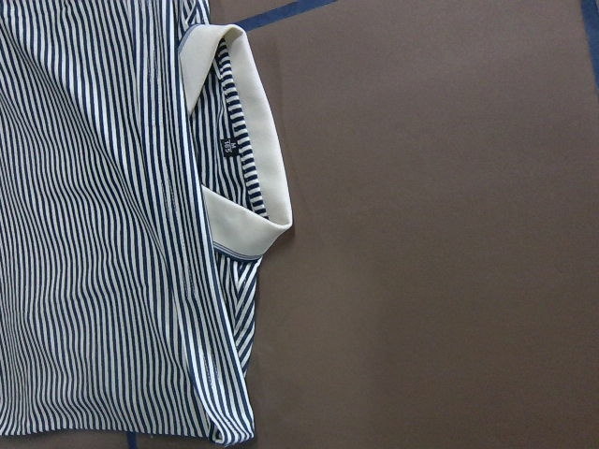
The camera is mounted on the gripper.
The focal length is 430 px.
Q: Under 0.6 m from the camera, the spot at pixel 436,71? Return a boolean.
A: True
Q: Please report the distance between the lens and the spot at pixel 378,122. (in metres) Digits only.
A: 0.310
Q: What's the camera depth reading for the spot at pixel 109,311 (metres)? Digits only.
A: 0.375
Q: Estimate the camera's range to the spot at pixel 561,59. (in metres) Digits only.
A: 0.276
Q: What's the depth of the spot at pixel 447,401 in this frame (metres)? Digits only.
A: 0.296
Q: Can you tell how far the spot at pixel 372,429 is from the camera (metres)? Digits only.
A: 0.311
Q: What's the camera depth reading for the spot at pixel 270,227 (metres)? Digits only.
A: 0.316
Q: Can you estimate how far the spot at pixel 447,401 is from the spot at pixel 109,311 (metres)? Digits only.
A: 0.282
